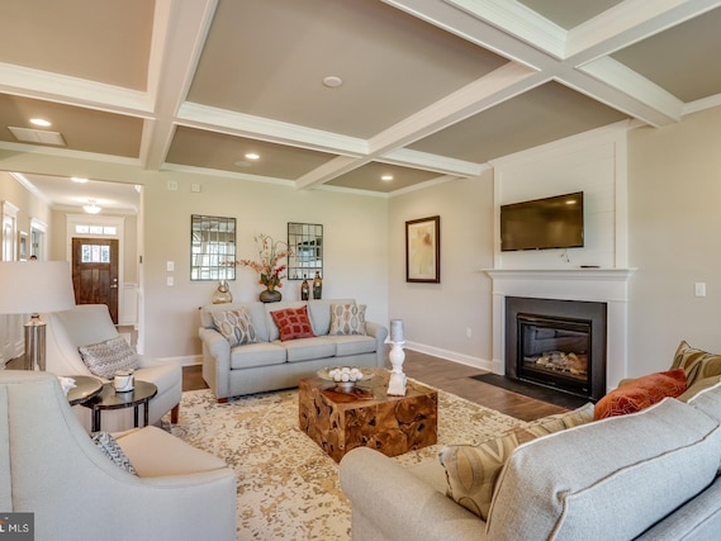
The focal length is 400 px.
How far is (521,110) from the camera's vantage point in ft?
10.8

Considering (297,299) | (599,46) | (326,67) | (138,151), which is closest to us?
(599,46)

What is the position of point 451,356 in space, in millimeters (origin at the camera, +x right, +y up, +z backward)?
(1224, -1161, -5406)

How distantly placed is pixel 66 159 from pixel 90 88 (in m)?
2.00

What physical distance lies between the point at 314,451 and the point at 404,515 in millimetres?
1711

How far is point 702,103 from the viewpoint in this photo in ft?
10.2

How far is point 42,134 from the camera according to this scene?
380 centimetres

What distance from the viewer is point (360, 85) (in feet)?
9.40

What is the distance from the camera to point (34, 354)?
7.18 feet

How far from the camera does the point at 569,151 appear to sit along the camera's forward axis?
13.2 ft

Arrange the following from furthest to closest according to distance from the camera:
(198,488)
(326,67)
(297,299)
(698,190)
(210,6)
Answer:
(297,299) > (698,190) > (326,67) > (210,6) > (198,488)

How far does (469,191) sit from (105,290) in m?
7.74

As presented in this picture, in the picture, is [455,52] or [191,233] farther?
[191,233]

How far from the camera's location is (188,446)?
5.69 ft

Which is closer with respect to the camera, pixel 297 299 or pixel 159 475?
pixel 159 475

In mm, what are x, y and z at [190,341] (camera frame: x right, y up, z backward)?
(-2186, -912, -5087)

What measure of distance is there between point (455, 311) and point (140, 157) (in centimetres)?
431

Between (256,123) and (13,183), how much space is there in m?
4.11

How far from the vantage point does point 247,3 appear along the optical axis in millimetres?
1984

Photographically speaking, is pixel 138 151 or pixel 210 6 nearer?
pixel 210 6

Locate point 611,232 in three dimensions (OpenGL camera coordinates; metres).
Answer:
(2.32, 0.35, -3.75)

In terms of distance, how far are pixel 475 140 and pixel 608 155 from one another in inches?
47.2

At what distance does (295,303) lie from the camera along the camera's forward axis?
4.68 m
